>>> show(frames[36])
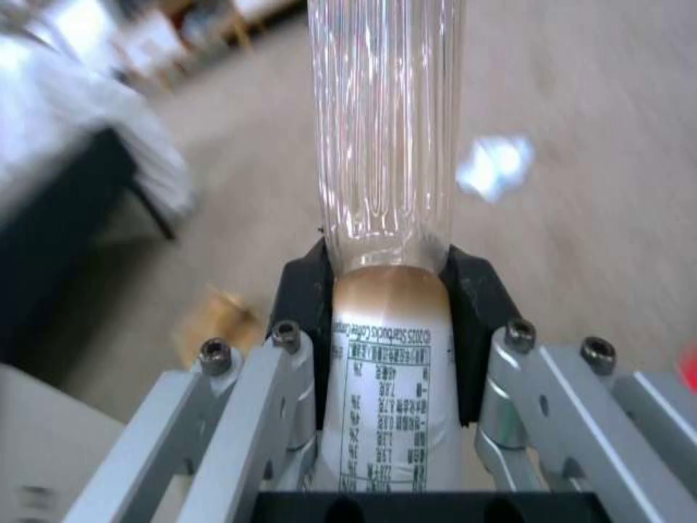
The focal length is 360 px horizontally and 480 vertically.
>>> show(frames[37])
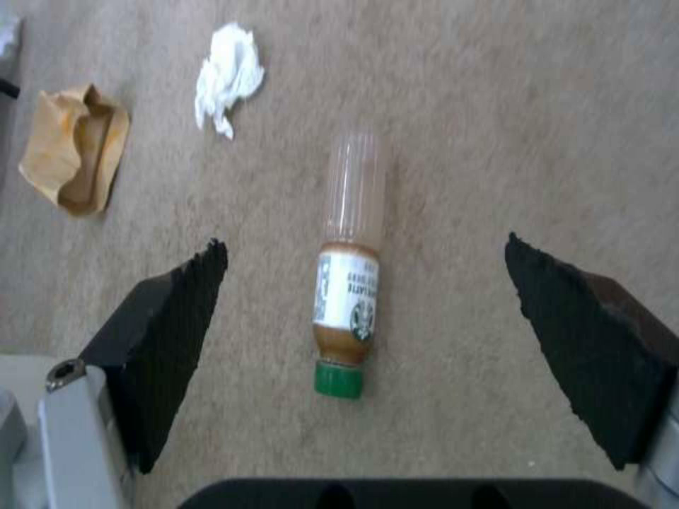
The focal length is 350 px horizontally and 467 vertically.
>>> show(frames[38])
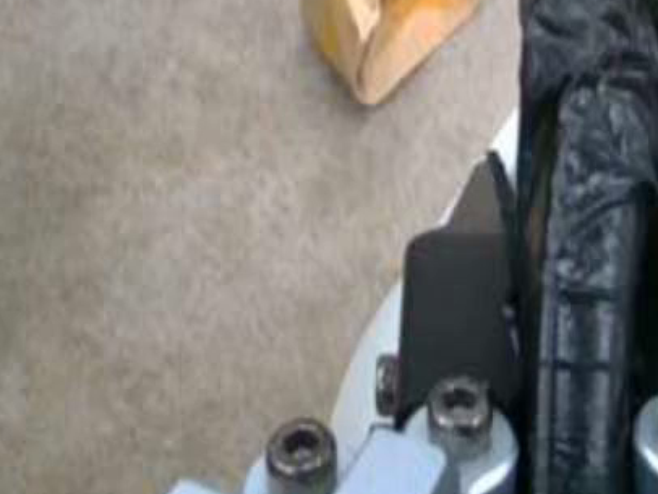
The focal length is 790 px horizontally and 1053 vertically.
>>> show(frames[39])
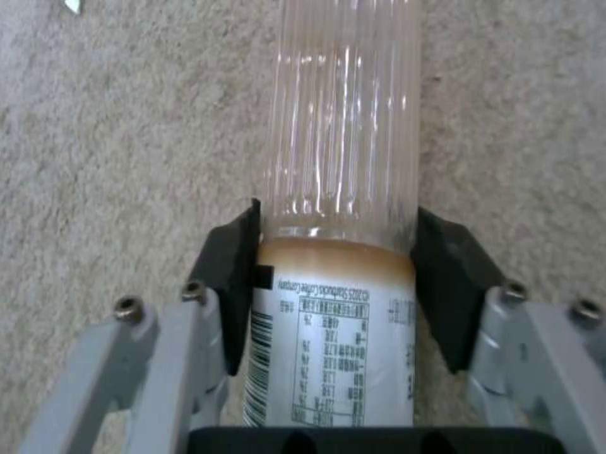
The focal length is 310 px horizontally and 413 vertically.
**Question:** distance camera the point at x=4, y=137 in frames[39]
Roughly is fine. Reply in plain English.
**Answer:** Depth: 17 centimeters.

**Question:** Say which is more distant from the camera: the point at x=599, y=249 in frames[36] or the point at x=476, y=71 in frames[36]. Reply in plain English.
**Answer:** I think the point at x=476, y=71 in frames[36].

